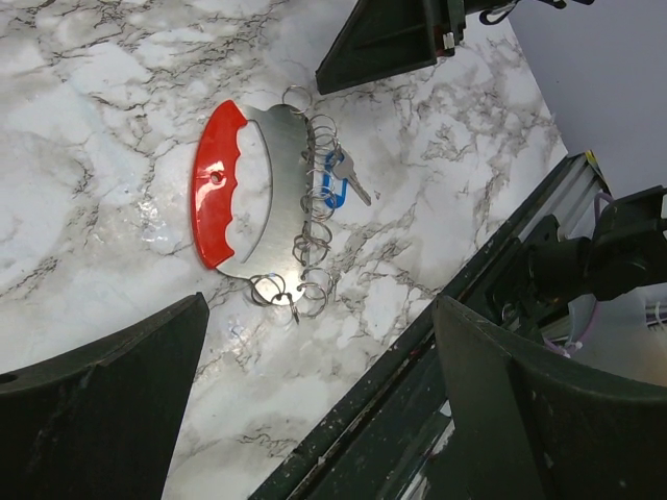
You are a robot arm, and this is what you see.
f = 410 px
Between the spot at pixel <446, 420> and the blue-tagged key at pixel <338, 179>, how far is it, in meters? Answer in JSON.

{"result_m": 0.224}

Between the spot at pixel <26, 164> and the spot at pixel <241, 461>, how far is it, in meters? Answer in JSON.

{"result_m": 0.201}

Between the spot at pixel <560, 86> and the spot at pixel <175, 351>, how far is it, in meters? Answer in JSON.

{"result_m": 0.711}

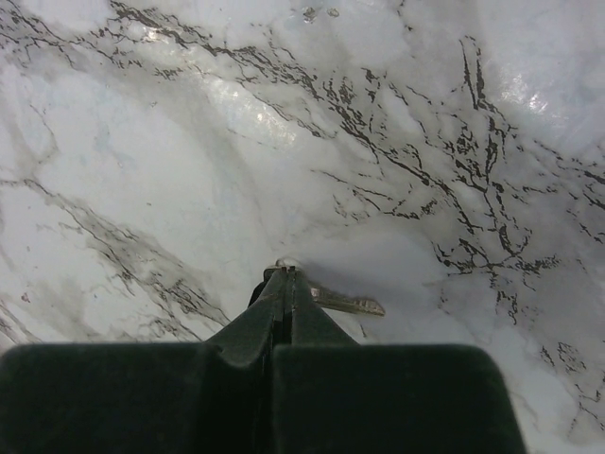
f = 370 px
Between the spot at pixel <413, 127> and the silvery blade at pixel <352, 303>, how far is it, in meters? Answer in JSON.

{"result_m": 0.075}

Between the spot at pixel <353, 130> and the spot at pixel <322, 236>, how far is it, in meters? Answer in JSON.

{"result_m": 0.043}

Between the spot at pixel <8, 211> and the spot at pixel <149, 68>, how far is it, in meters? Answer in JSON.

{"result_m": 0.134}

